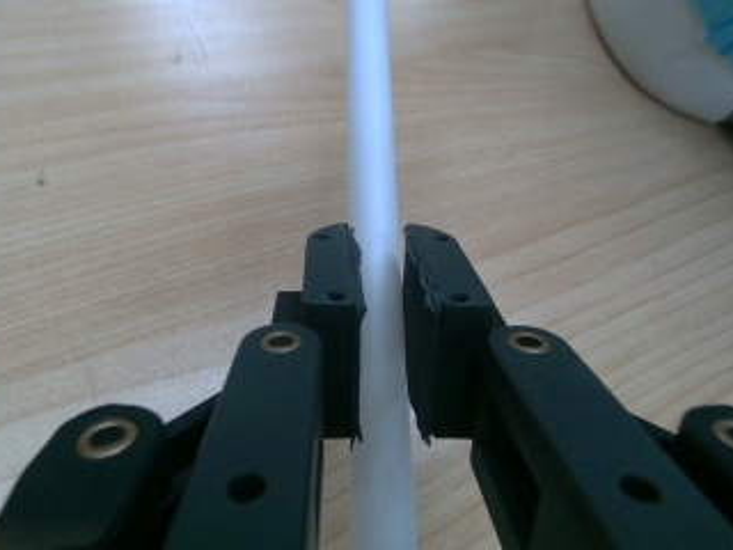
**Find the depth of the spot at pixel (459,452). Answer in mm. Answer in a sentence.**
The camera is 140 millimeters from the spot at pixel (459,452).

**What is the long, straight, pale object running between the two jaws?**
A white rod or tube

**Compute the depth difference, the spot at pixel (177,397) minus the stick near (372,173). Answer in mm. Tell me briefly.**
Close to 21 millimeters.

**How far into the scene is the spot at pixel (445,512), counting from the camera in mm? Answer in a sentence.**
I'd say 133 millimeters.

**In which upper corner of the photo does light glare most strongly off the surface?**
The upper left

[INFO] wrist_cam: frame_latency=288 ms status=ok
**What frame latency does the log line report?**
The log line reports a frame latency of 288 ms.

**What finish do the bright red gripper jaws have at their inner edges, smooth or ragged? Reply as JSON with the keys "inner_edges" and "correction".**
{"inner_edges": "ragged", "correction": "The gripper jaws are black, not bright red."}

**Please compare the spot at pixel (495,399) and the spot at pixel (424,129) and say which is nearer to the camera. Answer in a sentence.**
That's the spot at pixel (495,399).

